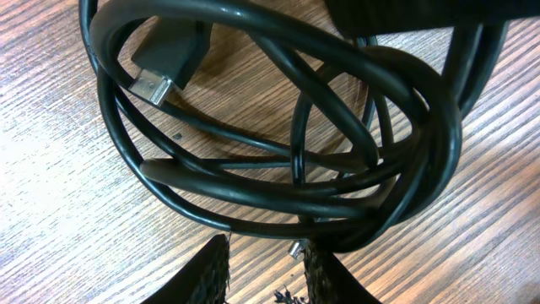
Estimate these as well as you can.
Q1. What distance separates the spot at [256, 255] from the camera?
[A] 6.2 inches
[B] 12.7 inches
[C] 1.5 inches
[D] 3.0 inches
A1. [A]

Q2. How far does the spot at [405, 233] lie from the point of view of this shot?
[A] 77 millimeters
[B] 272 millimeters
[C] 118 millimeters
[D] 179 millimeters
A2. [D]

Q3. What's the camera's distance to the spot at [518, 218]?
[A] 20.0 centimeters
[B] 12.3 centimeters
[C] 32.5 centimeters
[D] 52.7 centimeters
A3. [A]

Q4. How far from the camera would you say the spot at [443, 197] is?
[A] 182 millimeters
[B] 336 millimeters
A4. [A]

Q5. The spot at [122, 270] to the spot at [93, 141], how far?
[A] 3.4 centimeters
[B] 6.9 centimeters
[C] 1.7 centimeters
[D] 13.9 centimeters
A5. [B]

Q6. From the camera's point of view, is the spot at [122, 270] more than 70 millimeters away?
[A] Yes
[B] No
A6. [A]

